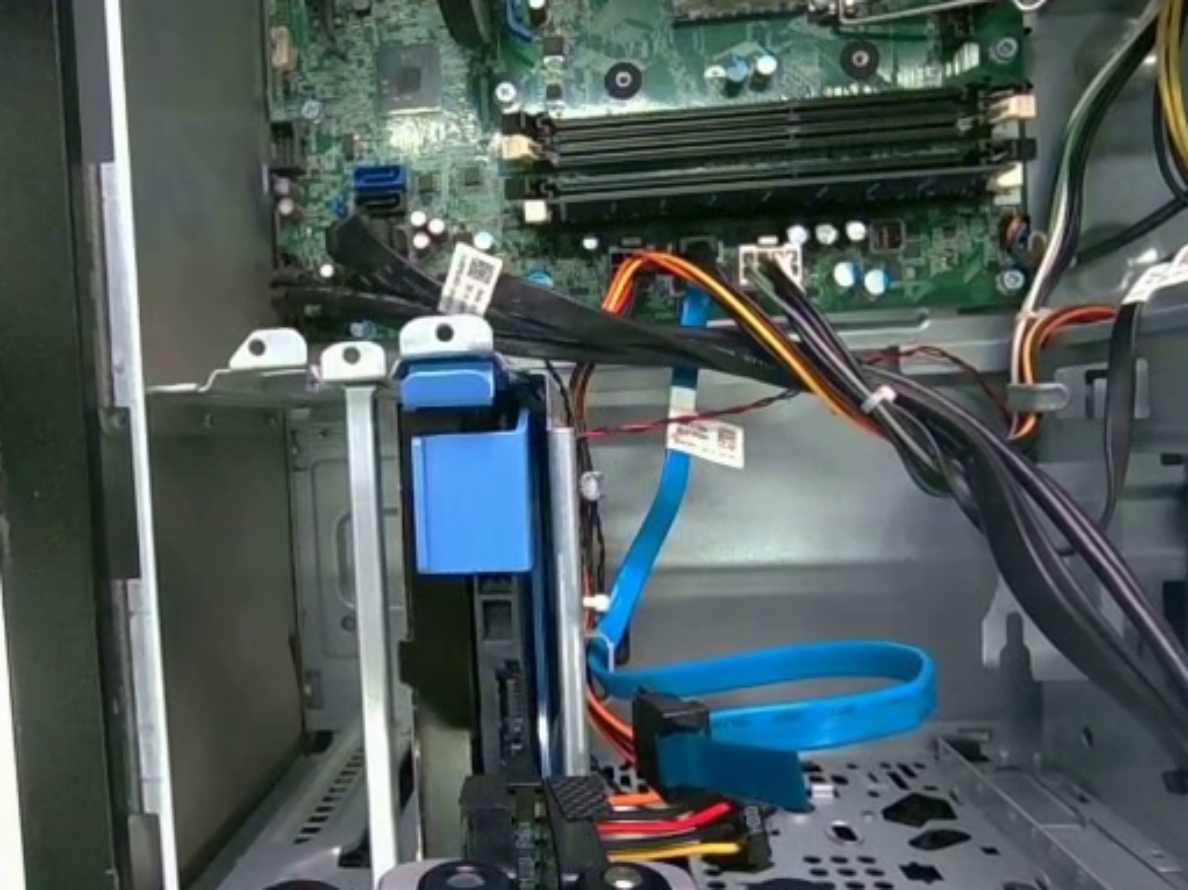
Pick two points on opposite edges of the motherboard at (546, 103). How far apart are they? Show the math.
True size ≈ 23.9 cm
Opposite edges: (270, 103), (1028, 103)
Apparent size = 1028 - 270 = 758 px
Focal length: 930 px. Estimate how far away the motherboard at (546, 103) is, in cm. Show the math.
Depth = focal length × true size / apparent size = 930 × 23.9 / 758 = 29.3 cm
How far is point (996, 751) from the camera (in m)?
0.31
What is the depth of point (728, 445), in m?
0.26
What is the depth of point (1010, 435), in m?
0.28
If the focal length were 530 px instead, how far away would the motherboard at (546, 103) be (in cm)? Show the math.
Depth = focal length × true size / apparent size = 530 × 23.9 / 758 = 16.7 cm
